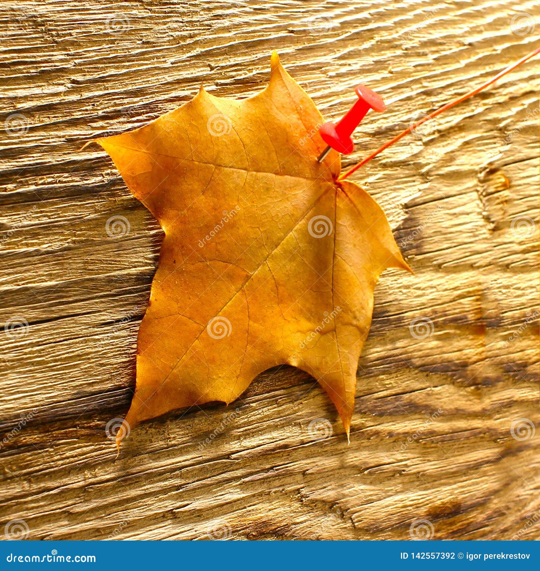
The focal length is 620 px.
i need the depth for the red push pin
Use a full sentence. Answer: The depth of the red push pin is 0.138 m.
